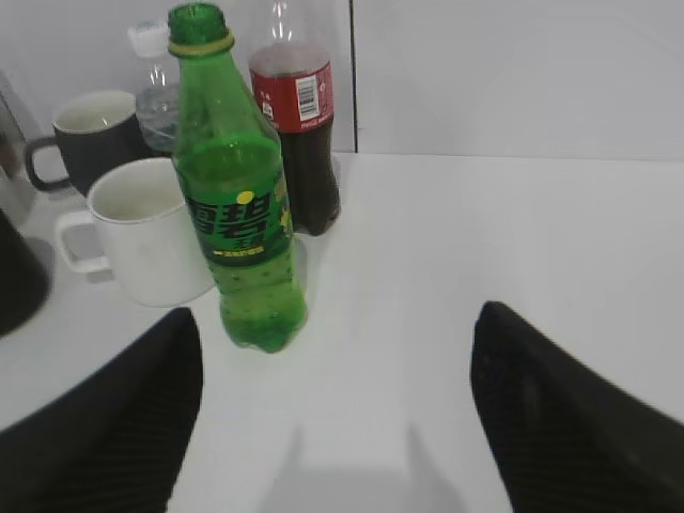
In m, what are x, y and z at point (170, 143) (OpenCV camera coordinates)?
(-0.135, -0.073, 0.410)

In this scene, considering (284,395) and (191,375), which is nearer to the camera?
(191,375)

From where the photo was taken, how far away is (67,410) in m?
0.077

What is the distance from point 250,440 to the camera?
32.1 cm

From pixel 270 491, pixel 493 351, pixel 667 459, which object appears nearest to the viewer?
pixel 667 459

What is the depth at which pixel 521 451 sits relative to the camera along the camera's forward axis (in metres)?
0.094

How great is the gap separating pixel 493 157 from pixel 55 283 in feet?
1.368

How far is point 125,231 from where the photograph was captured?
1.165ft

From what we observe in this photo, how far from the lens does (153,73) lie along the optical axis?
403mm

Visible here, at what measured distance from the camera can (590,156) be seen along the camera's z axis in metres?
0.530

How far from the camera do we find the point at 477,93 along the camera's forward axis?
1.642 feet

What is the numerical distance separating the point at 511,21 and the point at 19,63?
49.6cm

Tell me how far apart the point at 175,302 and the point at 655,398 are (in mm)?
336

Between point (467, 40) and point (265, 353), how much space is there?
321mm

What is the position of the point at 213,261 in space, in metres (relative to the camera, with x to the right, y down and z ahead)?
(-0.078, 0.014, 0.311)

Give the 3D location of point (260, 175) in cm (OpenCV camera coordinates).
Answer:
(-4.5, -3.2, 27.7)

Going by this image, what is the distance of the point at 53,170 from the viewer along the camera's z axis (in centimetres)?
53.9

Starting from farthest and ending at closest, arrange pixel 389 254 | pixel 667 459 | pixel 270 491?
pixel 389 254 > pixel 270 491 > pixel 667 459

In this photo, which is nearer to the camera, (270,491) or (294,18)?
(270,491)

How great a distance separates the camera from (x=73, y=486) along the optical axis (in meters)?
0.066

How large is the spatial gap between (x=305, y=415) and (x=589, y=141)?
0.385 meters

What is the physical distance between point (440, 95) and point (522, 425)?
0.451 meters
